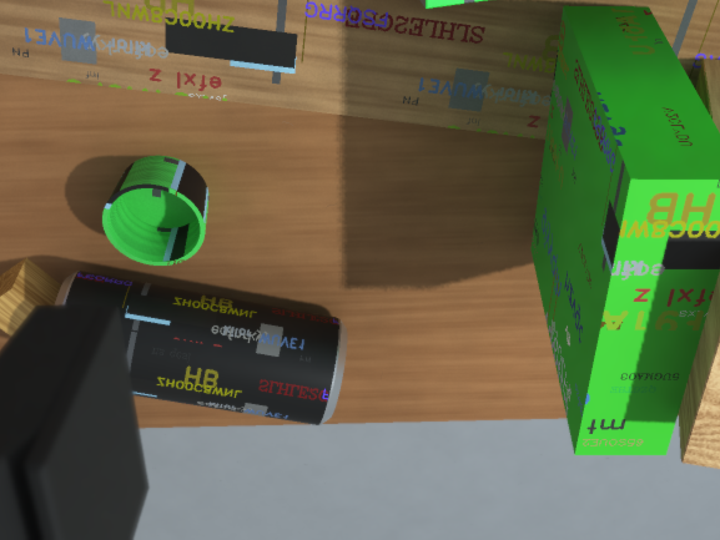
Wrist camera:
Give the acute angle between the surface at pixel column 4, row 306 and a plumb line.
90 degrees
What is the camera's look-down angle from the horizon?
51 degrees
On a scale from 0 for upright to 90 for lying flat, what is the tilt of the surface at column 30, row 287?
0 degrees
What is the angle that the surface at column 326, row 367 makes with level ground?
48 degrees
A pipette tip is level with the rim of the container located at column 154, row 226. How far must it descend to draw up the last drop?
2.3 centimeters
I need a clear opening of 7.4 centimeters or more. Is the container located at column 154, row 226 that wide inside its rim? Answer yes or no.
no
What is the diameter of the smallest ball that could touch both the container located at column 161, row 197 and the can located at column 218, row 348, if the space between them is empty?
1.9 centimeters
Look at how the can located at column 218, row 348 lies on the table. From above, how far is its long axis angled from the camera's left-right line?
13 degrees
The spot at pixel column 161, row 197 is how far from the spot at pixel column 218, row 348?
7.3 centimeters
